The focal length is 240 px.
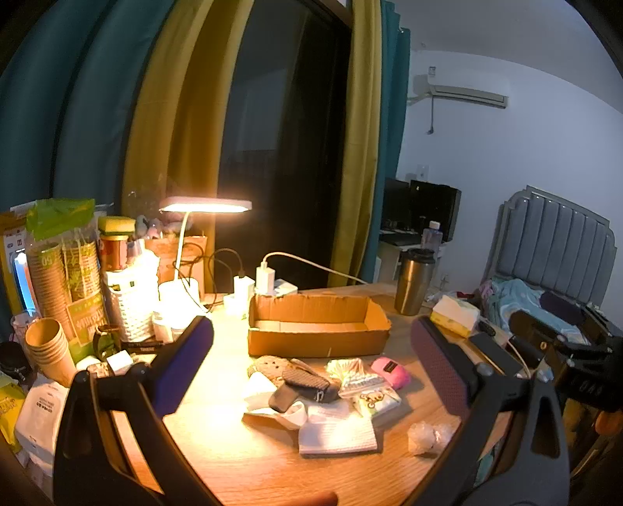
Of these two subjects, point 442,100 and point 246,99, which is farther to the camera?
point 442,100

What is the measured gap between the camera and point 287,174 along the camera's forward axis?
111.3cm

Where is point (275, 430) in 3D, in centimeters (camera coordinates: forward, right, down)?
(24.9, -4.5, 23.7)

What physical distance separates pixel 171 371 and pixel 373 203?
1232 mm

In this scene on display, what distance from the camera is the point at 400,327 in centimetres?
52.3

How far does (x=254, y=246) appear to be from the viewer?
1.044 metres

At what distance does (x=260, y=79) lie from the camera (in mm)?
871

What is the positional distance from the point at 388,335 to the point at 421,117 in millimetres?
2299

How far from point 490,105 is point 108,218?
2.663 meters

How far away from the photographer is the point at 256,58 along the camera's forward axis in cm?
82.2

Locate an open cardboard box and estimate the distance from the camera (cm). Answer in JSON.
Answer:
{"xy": [317, 338], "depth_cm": 38.2}

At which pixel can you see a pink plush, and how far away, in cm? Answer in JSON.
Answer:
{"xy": [390, 371], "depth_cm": 34.2}

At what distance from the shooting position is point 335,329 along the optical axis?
19.43 inches

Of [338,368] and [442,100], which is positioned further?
[442,100]

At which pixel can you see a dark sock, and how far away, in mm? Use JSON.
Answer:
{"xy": [304, 387], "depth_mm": 284}

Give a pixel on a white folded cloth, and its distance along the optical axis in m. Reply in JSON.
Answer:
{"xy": [336, 432], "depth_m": 0.245}

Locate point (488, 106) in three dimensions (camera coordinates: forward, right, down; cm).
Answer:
(143.8, 167.2, -135.9)

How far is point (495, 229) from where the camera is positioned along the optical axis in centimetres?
164.9

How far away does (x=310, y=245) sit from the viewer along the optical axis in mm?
1268

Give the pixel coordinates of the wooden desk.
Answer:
(241, 459)

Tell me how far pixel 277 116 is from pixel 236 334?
980 mm

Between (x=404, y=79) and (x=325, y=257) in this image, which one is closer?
(x=325, y=257)

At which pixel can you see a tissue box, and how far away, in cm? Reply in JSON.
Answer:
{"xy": [455, 315], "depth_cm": 48.6}
